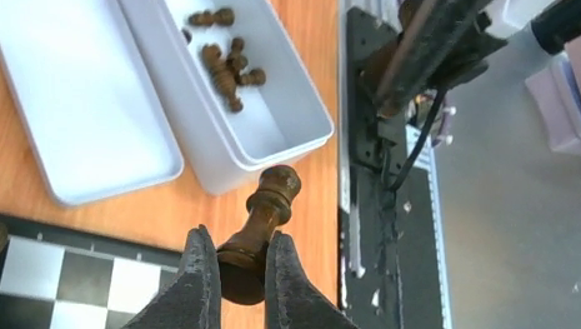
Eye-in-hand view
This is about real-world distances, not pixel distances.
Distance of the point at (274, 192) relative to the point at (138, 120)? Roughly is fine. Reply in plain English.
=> ~0.27 metres
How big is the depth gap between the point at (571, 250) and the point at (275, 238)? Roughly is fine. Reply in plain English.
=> 0.56 metres more distance.
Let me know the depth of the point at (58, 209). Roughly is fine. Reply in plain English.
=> Roughly 0.34 metres.
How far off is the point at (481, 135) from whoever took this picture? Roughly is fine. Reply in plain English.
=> Somewhere near 0.68 metres.
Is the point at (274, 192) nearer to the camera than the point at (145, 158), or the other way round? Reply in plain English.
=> The point at (274, 192) sits closer.
